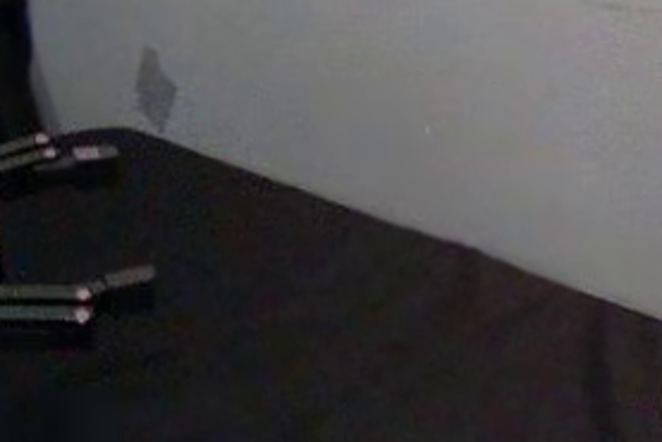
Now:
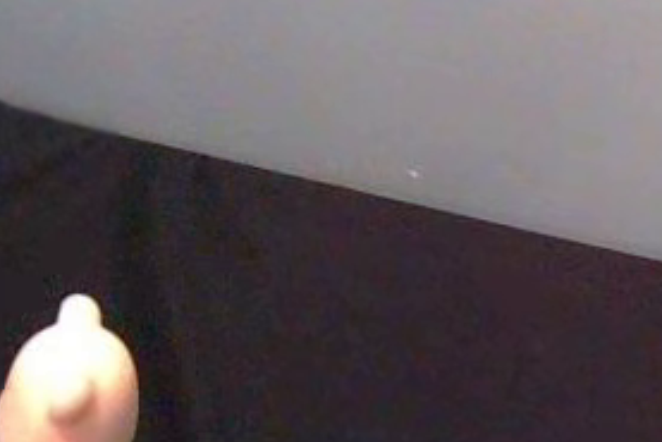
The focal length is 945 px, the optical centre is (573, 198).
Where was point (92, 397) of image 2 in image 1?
moved
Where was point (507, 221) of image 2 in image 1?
out of view
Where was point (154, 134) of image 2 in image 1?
[599, 289]
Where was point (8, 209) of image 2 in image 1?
[495, 349]
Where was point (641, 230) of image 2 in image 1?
out of view
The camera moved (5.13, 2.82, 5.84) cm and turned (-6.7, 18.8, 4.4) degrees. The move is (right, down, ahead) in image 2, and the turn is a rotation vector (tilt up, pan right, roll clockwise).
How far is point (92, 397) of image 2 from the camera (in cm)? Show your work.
Same point in image 1: it moved, so can't triangulate
Depth: about 11.7 cm
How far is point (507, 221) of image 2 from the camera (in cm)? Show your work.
Same point in image 1: out of view, so can't triangulate
Depth: about 44.9 cm
